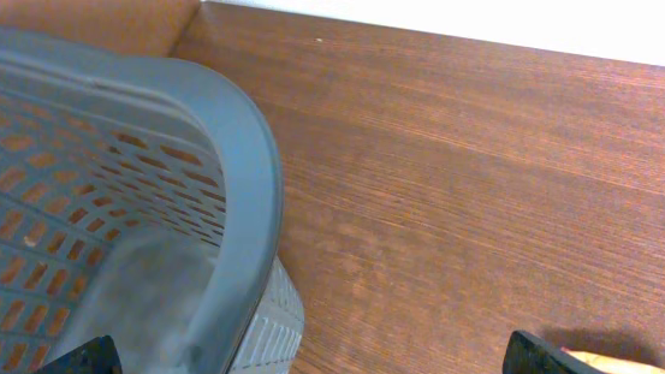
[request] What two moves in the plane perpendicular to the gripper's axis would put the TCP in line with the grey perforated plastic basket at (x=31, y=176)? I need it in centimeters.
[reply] left 22 cm / down 3 cm
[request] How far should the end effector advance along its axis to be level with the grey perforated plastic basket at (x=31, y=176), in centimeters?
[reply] 22 cm
